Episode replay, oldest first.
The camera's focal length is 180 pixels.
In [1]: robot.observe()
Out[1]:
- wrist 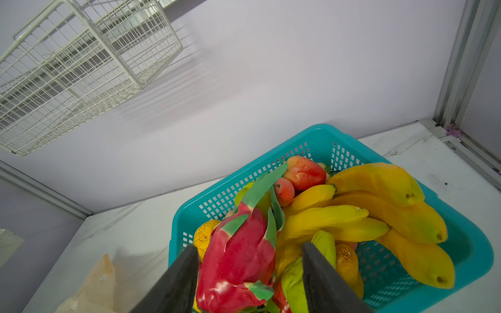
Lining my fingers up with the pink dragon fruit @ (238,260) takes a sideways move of 0.3 inches left.
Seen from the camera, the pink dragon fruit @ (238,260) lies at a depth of 7.5 inches.
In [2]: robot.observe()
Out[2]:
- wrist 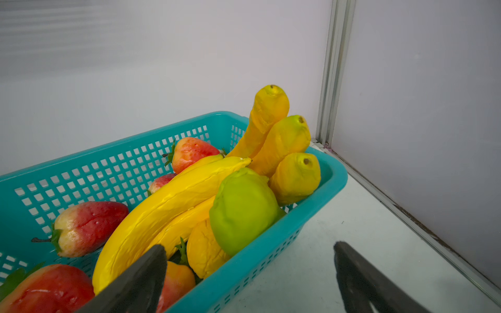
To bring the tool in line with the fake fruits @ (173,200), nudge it left.
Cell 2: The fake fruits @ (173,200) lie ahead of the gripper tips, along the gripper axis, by 3.3 inches.
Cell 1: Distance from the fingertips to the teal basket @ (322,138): 11.7 inches.
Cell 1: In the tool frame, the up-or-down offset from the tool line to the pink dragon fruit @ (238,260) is 3.8 inches down.
